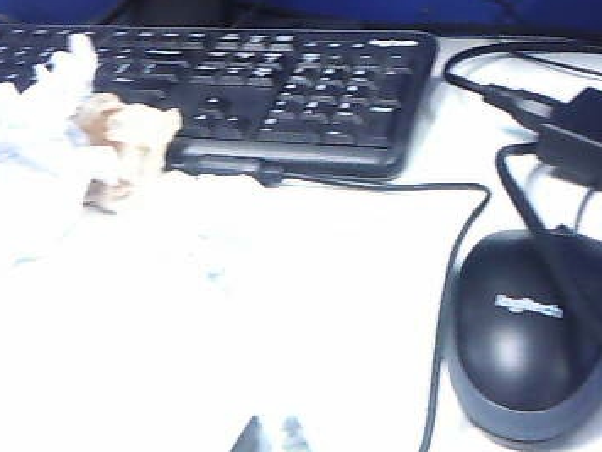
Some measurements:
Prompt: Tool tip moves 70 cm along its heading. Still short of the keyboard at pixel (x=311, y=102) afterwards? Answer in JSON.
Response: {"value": false}

